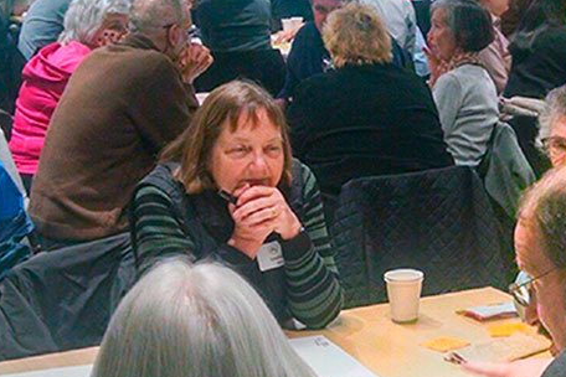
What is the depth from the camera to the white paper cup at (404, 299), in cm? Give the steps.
Edge pixels: (404, 268), (404, 324)
True size across the view: about 12.5 cm
Size in the image = 324 - 268 = 56 px
Focal length: about 1270 px
Distance = focal length * true size / size in the image = 1270 * 12.5 / 56 = 283.5 cm
